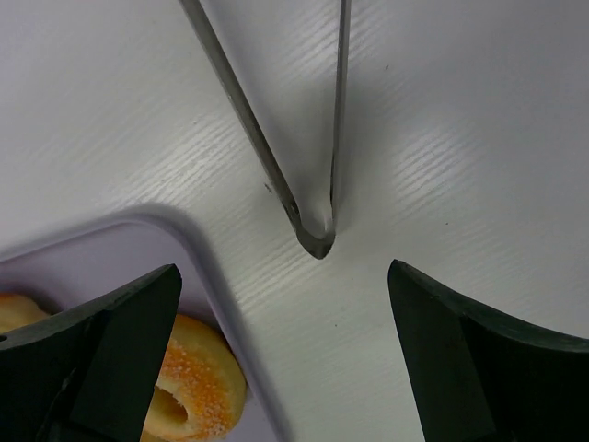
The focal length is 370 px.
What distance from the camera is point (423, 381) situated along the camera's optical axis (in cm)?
11.1

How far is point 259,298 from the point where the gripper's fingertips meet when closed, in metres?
0.085

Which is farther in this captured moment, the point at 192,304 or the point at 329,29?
the point at 192,304

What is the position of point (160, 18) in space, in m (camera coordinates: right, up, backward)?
(-0.067, 0.101, -0.178)

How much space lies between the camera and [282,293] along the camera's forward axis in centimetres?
22.4

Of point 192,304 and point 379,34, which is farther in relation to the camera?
point 192,304

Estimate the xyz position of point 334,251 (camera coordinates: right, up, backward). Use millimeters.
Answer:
(22, -16, -213)

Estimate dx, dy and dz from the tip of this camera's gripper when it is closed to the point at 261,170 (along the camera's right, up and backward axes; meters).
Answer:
(-0.014, 0.048, -0.051)

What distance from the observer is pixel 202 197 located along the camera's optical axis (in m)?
0.208

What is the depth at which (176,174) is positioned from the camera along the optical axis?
20.4 cm

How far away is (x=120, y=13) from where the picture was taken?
0.587 feet

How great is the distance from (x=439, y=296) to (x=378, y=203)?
103mm

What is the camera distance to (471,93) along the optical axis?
17.9cm

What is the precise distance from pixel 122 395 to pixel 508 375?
0.316 feet

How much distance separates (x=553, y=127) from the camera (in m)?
0.181

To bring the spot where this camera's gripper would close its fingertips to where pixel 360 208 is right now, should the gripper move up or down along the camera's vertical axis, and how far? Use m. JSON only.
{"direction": "up", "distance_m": 0.028}

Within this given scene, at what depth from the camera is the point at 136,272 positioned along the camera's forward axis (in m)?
0.226

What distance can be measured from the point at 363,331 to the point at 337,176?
10.0cm

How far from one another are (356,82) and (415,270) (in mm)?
101

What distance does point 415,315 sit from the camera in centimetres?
11.8

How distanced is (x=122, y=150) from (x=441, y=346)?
18.7 centimetres

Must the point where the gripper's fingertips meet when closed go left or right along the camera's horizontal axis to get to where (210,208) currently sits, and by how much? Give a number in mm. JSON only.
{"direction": "left", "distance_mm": 44}

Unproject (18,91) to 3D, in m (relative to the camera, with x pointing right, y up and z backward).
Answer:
(-0.151, 0.072, -0.195)

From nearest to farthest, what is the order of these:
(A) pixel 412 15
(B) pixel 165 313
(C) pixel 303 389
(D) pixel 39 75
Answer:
(B) pixel 165 313, (A) pixel 412 15, (D) pixel 39 75, (C) pixel 303 389

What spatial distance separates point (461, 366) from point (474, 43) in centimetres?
15.4

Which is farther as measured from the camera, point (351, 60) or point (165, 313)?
point (351, 60)

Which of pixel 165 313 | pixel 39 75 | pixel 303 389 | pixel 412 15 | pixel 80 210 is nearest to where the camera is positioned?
pixel 165 313
